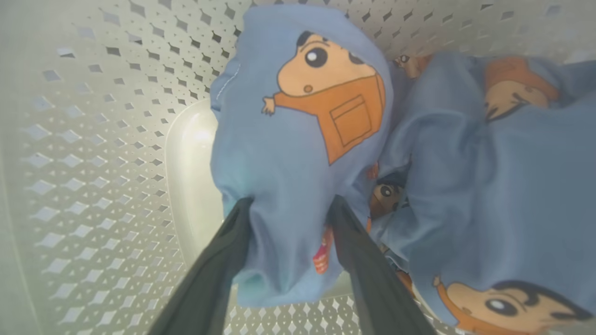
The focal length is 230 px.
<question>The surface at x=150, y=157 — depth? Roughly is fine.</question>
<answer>~6 in.</answer>
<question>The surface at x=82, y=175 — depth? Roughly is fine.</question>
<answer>~5 in.</answer>
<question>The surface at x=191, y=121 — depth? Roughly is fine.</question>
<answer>~7 in.</answer>
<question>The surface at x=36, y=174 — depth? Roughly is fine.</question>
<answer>~4 in.</answer>
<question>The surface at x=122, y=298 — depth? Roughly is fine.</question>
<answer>~5 in.</answer>
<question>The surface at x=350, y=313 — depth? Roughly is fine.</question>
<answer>~7 in.</answer>
